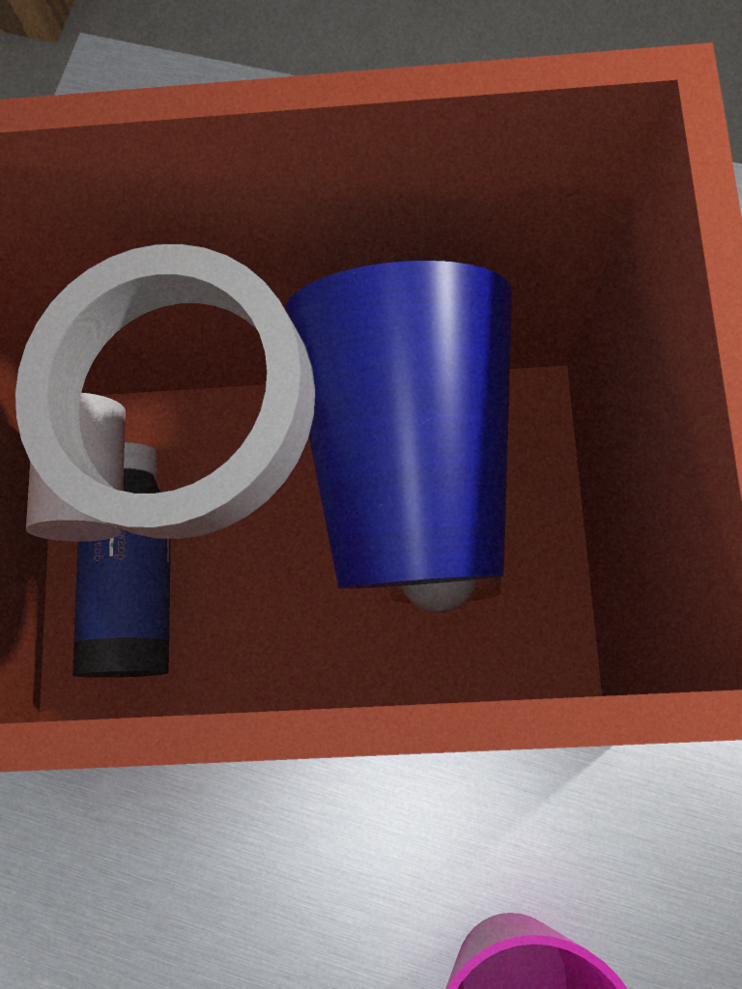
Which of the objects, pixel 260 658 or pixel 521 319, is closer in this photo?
pixel 521 319

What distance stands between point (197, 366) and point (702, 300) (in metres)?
0.27

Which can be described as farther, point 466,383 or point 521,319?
point 521,319

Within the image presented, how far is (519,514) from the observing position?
45.7 centimetres

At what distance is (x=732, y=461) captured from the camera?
0.24 metres

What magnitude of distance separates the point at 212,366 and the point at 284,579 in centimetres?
11.4

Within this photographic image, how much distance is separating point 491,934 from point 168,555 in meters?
0.22

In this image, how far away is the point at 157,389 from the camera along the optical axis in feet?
1.58

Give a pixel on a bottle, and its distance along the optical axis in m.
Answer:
[124, 592], 0.415 m

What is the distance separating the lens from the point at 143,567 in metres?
0.42

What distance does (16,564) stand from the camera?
430 millimetres

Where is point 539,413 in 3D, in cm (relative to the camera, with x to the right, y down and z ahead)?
(8.8, -4.2, 46.9)

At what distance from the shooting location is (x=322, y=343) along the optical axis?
309mm

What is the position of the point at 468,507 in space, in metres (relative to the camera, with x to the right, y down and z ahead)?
(0.033, 0.004, 0.302)

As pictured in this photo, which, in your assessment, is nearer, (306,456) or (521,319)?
(521,319)

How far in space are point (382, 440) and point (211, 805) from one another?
0.752 ft

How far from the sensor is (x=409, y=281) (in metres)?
0.30

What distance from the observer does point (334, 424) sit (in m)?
0.31
